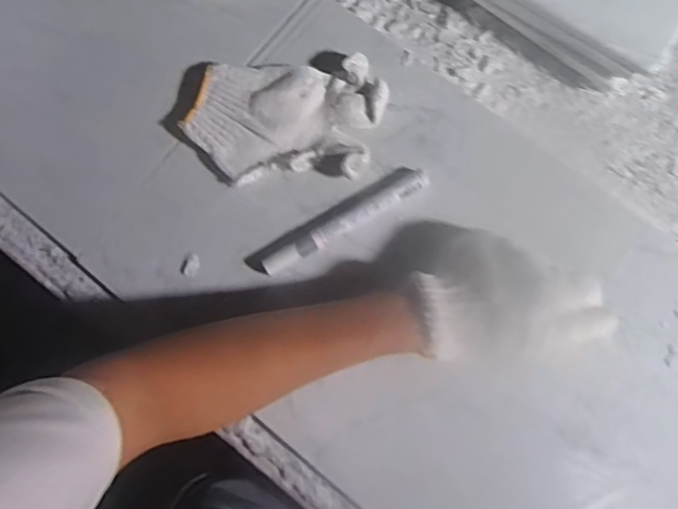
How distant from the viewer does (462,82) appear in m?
0.497

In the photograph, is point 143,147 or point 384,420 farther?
point 143,147

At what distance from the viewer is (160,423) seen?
38.9 centimetres

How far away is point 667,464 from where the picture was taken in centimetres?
42.4

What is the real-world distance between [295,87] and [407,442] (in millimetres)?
286

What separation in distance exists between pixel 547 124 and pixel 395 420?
10.55 inches

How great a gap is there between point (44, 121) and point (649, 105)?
0.508m

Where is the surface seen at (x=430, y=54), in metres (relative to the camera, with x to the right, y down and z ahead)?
(0.079, -0.173, 0.502)

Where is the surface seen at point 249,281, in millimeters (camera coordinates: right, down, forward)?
(-68, 20, 474)

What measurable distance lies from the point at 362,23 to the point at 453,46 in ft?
0.269

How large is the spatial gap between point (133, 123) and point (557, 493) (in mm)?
440

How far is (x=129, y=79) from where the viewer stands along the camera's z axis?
1.690ft

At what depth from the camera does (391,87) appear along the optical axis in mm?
491

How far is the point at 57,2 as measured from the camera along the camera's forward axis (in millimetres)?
513

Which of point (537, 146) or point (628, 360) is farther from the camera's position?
point (537, 146)

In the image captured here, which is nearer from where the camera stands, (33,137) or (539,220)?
(539,220)

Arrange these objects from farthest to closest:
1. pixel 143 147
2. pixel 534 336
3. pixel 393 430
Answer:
pixel 143 147 > pixel 393 430 > pixel 534 336

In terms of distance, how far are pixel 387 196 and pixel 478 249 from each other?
0.287 feet

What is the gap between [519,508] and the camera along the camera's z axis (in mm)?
429

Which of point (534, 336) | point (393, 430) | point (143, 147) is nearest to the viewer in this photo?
point (534, 336)

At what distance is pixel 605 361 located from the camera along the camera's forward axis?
432 mm

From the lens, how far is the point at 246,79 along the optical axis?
1.602 feet

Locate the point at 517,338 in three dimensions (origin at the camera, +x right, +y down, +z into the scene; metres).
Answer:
(0.120, 0.056, 0.396)
